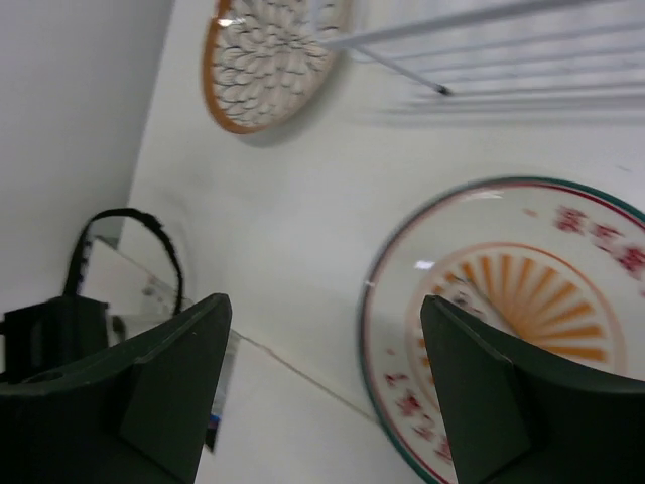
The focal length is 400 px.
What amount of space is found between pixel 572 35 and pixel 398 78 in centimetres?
12.2

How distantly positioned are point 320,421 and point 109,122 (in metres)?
0.603

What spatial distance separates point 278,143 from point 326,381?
0.231m

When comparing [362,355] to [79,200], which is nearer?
[362,355]

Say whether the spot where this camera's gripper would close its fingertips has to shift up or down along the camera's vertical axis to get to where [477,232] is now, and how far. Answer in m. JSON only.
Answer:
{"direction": "up", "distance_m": 0.031}

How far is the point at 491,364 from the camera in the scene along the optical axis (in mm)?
86

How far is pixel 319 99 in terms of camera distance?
370 mm

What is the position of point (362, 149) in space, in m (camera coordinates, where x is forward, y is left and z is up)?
(0.331, -0.027, 0.081)

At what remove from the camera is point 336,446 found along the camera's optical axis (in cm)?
31.2

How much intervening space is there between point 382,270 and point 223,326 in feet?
0.542

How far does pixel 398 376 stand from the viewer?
27.6 cm

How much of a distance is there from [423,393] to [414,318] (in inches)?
2.01

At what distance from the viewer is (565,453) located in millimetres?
60

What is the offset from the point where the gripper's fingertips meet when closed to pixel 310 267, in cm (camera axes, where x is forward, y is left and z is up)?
(20.3, 1.4, 0.3)

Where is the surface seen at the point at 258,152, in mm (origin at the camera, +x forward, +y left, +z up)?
(416, 75, 99)

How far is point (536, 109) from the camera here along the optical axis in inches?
9.77

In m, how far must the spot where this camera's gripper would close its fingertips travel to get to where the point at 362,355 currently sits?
0.148

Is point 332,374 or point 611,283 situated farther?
point 332,374

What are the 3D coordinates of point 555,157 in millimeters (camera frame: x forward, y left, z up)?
(238, -137, 54)

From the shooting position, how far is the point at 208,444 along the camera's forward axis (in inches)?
16.12

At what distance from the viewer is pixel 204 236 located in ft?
1.510

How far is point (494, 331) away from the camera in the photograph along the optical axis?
103 millimetres

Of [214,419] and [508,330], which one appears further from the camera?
[214,419]

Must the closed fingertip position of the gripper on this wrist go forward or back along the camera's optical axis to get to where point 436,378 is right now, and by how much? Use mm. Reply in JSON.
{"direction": "back", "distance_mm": 19}

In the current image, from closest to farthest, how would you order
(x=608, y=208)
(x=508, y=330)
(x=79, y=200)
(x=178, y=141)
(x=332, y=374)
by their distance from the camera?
(x=608, y=208)
(x=508, y=330)
(x=332, y=374)
(x=178, y=141)
(x=79, y=200)

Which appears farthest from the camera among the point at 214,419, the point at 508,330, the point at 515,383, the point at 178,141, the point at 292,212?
the point at 178,141

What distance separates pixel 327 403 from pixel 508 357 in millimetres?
262
